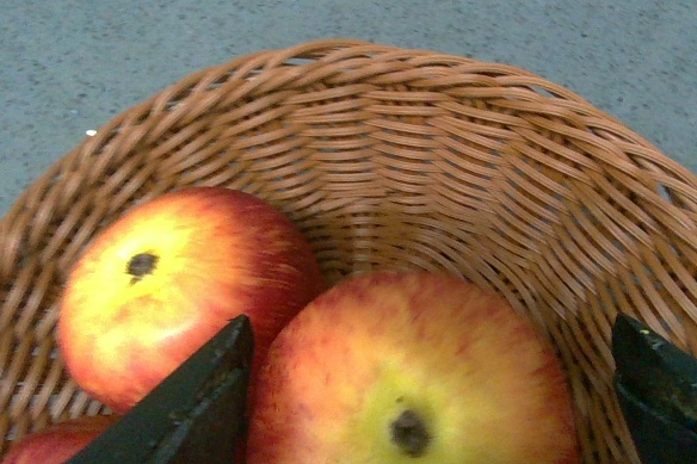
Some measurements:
<question>What's the forward offset of the apple basket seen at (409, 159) from the fingertips along the tool axis?
1: 4.7 cm
2: 2.4 cm
3: 9.3 cm</question>
<answer>3</answer>
<question>Distance, please: fingertips to the red apple seen at (407, 388).
1: 16.7 cm
2: 8.0 cm
3: 1.9 cm
4: 3.9 cm</question>
<answer>3</answer>
